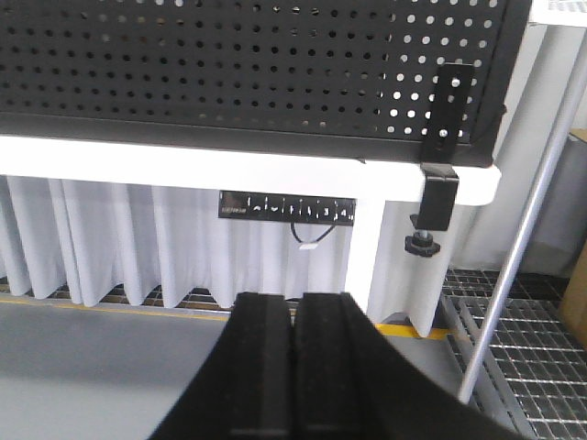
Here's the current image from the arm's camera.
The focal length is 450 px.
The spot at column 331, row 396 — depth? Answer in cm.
7.4 cm

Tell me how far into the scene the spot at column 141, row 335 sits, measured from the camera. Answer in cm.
135.2 cm

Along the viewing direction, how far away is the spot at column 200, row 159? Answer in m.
0.440 m

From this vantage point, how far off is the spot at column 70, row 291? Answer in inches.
55.1 in

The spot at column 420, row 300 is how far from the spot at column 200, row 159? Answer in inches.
43.9 in

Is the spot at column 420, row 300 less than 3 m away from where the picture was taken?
yes

